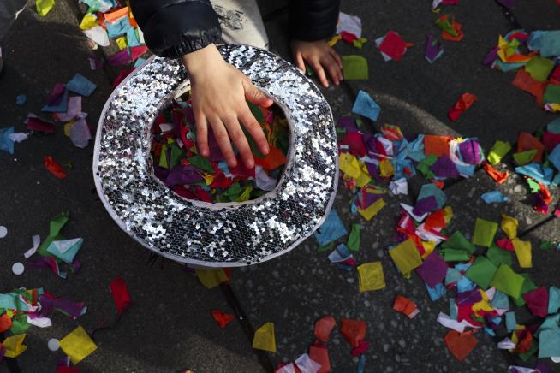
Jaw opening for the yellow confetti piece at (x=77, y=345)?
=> 4.5 centimetres
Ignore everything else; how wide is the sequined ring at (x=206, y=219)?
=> 29.5 centimetres
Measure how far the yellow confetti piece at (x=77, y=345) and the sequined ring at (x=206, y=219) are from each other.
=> 28.7 centimetres
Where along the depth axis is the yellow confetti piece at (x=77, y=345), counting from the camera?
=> 112.3 centimetres
